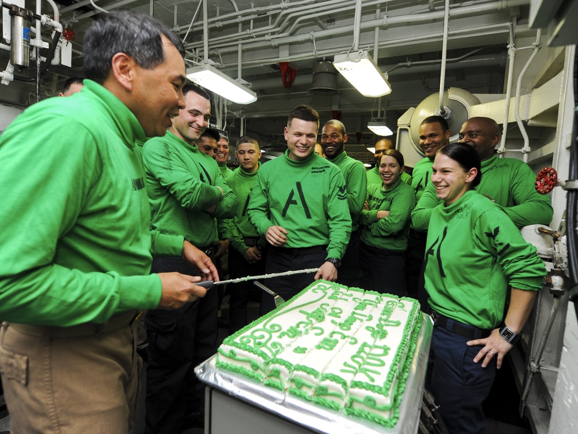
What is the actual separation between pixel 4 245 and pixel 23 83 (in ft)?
28.5

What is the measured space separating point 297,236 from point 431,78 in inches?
243

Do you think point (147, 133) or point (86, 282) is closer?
point (86, 282)

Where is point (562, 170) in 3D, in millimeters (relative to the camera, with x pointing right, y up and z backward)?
(2021, 343, -2529)

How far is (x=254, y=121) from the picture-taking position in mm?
12508

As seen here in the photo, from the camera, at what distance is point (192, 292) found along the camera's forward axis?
124 centimetres

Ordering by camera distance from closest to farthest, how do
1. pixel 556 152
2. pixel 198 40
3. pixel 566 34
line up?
1. pixel 566 34
2. pixel 556 152
3. pixel 198 40

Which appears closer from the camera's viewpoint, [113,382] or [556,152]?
[113,382]

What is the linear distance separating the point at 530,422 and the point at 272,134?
12.1 metres

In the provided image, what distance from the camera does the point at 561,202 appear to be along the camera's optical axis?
262 centimetres

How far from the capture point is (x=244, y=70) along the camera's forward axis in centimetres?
659

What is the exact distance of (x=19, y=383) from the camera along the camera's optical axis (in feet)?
3.65

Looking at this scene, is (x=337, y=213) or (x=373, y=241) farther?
(x=373, y=241)

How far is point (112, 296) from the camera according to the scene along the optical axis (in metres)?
0.99

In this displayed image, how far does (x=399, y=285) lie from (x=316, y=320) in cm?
243

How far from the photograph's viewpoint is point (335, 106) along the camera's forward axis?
317 inches

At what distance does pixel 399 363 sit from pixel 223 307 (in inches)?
150

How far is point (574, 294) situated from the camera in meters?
0.82

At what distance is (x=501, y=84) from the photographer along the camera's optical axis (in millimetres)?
6741

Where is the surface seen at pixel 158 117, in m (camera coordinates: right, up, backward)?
(-0.49, 0.37, -1.28)

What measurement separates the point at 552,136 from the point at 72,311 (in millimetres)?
4273

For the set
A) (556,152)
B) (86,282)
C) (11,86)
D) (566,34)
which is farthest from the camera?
(11,86)

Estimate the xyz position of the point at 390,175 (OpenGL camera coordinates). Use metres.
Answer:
(1.18, 0.48, -4.00)
